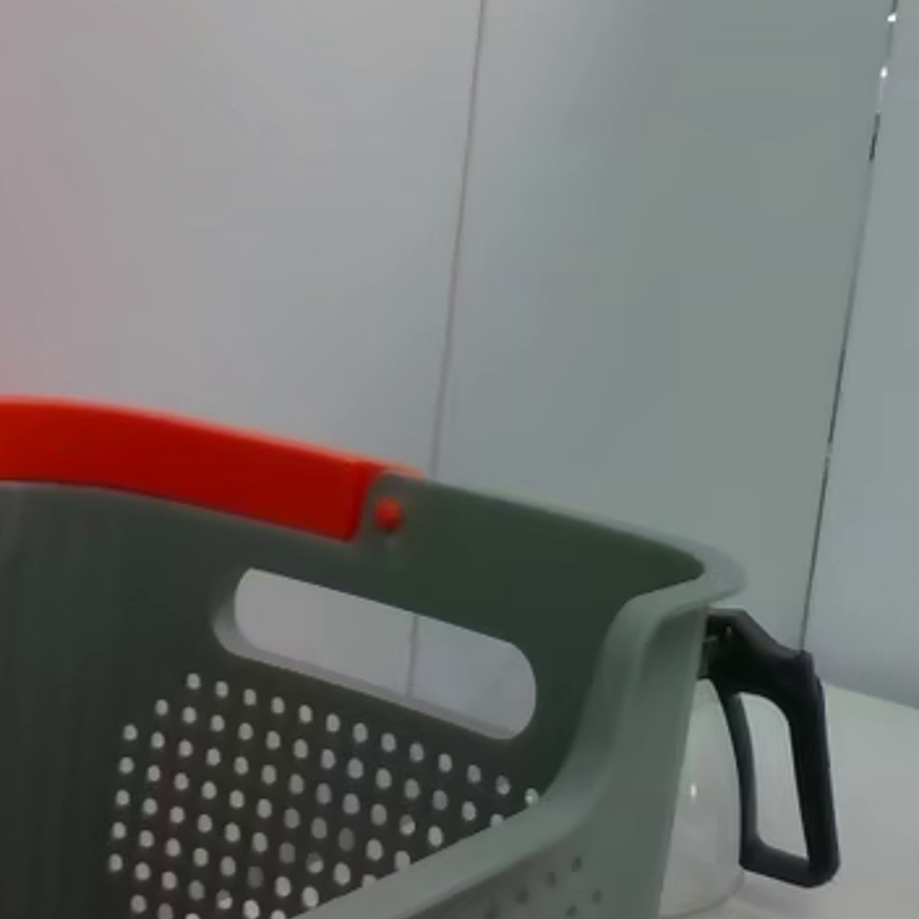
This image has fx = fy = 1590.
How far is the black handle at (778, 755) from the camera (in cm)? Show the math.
Actual size ~ 10.9 cm
Edges: (750, 618), (805, 886)
Size in the image = sqrt((805 - 750)**2 + (886 - 618)**2) = 274 px
Depth = focal length * actual size / size in the image = 1590 * 10.9 / 274 = 63.3 cm
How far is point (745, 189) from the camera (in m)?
0.870
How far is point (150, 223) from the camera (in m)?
0.527
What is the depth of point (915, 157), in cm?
97.4
